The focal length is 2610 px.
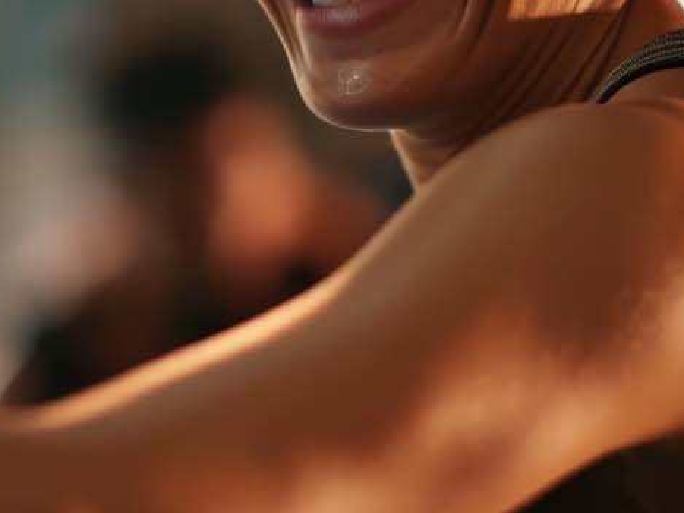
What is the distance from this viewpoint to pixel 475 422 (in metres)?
0.75

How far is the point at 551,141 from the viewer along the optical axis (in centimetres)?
82

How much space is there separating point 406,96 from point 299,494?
0.38 m

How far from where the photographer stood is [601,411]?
790mm

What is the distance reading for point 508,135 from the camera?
834 mm

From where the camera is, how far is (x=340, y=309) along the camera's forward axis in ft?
2.45

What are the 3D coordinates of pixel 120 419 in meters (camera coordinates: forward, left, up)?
(0.69, 0.06, -0.04)

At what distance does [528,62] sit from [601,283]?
30cm

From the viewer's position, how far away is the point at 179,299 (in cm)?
321

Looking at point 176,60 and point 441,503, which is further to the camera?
point 176,60

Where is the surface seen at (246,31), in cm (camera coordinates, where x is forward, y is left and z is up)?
(673, 24, 58)

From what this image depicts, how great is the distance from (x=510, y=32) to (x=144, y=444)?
0.40 meters

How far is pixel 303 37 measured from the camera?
41.8 inches

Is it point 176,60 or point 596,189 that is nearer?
point 596,189

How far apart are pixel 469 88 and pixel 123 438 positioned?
0.41m

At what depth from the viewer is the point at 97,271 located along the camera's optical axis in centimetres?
326

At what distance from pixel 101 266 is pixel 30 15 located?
159 inches

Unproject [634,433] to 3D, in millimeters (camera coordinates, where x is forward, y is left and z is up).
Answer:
(817, -87, -53)

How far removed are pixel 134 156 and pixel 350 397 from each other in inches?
103

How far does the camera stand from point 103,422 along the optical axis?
2.27 ft
